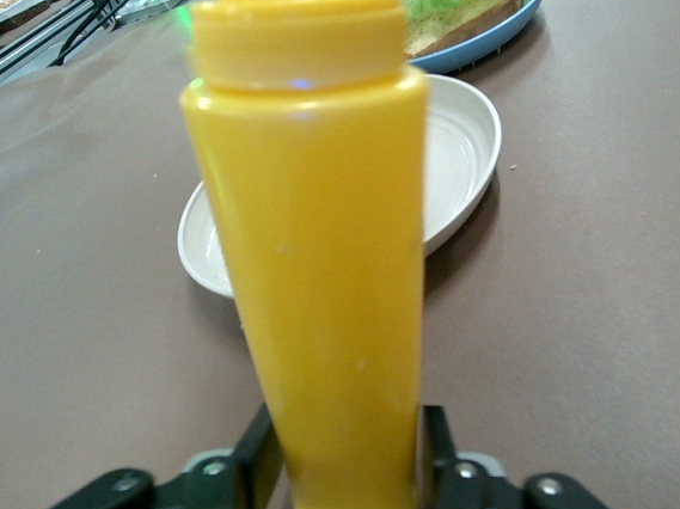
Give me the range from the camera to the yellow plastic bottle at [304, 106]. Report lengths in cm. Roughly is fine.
7 centimetres
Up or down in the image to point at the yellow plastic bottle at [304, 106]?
up
